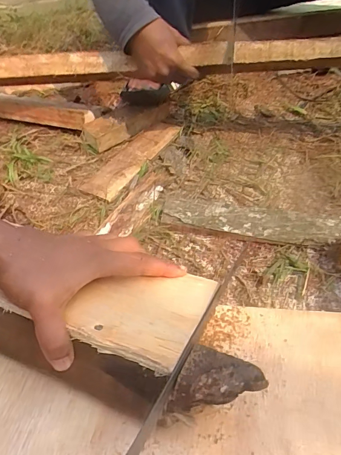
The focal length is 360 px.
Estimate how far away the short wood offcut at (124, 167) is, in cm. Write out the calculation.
Endpoints: (94, 195), (165, 124)
Real size: about 19.8 cm
Apparent size = sqrt((165 - 94)^2 + (195 - 124)^2) = 100 px
Distance from the camera = focal length * real size / apparent size = 360 * 19.8 / 100 = 71.3 cm
